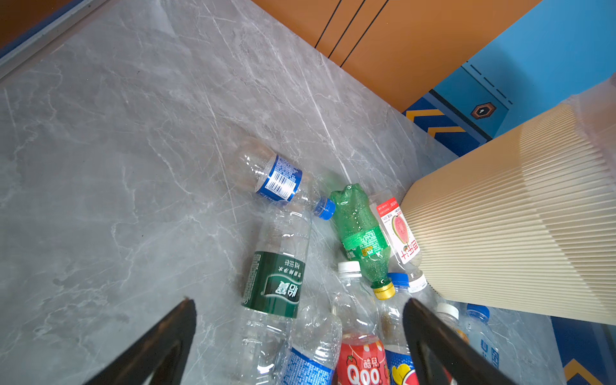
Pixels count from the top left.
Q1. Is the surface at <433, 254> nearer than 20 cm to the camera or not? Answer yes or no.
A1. no

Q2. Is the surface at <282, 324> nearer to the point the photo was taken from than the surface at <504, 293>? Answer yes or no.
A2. yes

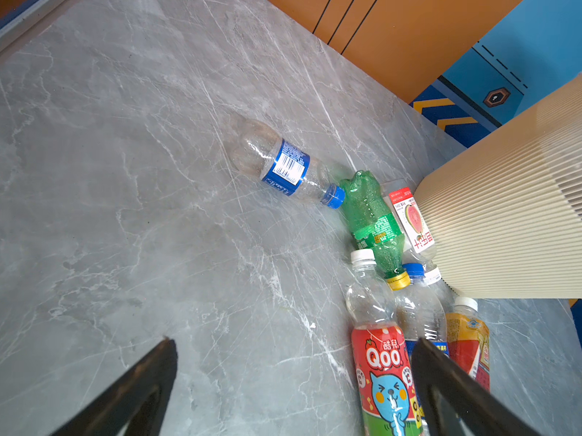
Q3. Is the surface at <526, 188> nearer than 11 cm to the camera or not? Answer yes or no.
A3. no

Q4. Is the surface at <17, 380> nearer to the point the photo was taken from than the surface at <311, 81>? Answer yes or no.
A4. yes

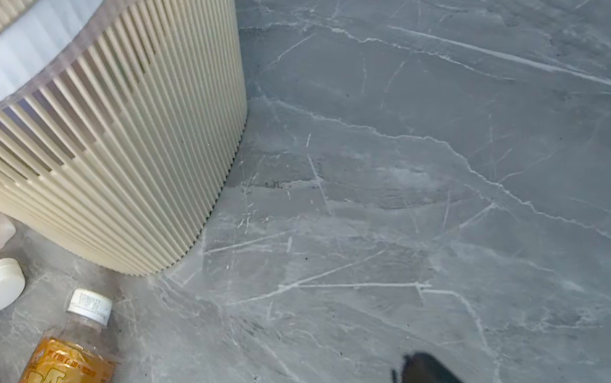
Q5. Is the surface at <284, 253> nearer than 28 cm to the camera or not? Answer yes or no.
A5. no

